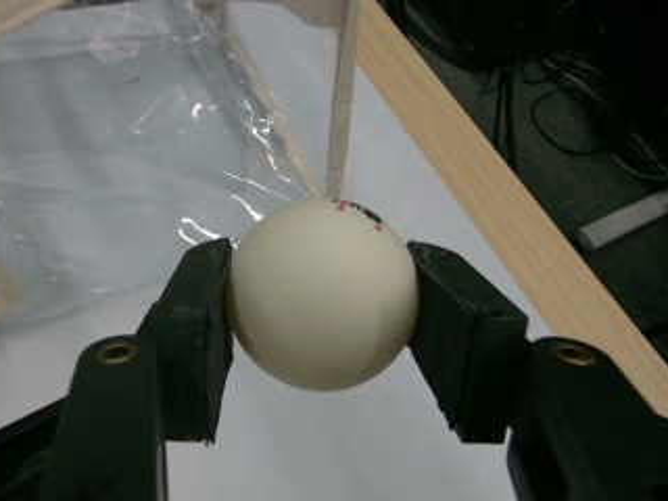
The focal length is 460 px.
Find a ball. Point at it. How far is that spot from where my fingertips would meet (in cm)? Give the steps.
Where the fingertips would meet: at (317, 276), depth ≈ 11.2 cm
Ball: at (324, 295), depth ≈ 7.8 cm
Ahead = object depth − fingertip depth = 7.8 − 11.2 = -3.4 cm
Right of the fingertips ≈ -0.1 cm
Down from the fingertips ≈ 0.1 cm
Straight-line distance = √(ahead² + right² + down²) = √((-3.4)² + (-0.1)² + 0.1²) = 3.4 cm
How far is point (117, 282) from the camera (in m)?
0.276
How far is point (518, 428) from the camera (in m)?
0.070
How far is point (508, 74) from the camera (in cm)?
147.1
